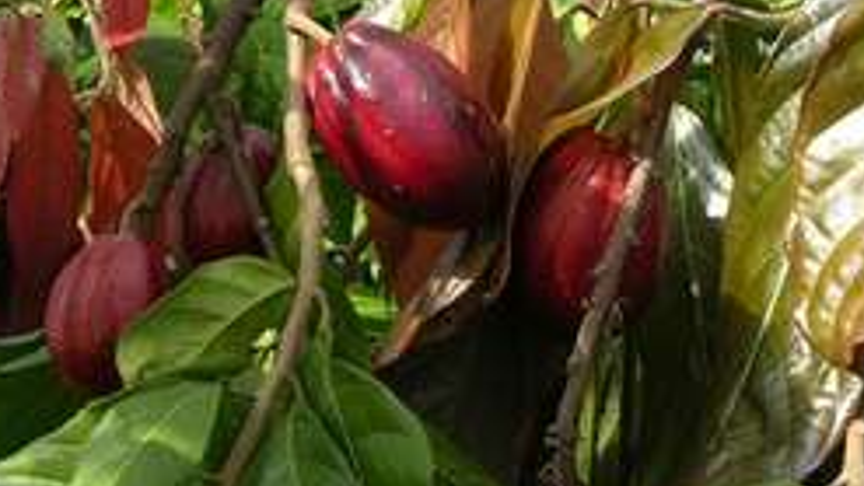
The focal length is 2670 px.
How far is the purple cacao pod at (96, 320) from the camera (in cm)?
89.5
